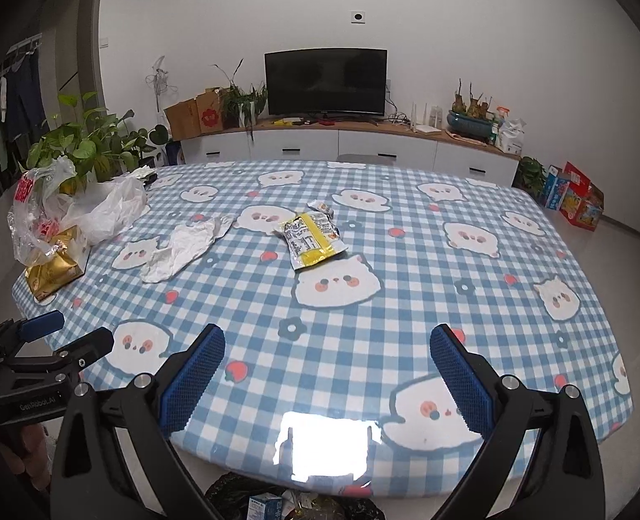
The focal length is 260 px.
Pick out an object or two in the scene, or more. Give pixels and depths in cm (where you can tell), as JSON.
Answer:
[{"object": "crumpled white tissue", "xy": [182, 248], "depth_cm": 34.1}, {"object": "worktop", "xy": [407, 277], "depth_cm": 30.5}, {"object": "yellow-and-silver wrapper", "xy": [311, 242], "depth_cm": 34.0}, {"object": "gold pack", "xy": [54, 269]}]

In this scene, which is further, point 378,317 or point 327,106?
point 327,106

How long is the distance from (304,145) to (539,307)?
4.708 ft

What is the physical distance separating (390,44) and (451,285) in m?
1.51

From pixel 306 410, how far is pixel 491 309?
240mm

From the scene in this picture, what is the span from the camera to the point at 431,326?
0.25 m

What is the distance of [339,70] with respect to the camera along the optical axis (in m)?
1.18

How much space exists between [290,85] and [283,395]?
5.266 ft

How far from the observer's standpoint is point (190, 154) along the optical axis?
5.143 feet

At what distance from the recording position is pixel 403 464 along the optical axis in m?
0.15

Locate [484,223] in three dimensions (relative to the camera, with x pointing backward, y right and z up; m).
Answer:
(-0.390, 0.296, 0.066)

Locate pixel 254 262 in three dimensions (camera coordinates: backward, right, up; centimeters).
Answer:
(-33.3, -8.7, -0.3)

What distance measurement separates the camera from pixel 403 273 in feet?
1.02

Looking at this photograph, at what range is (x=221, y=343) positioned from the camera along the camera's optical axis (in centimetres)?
10.7

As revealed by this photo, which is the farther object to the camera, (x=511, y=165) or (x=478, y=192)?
(x=511, y=165)

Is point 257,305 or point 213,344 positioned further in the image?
point 257,305

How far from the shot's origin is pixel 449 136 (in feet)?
4.04

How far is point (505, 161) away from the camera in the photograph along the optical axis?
3.843 ft
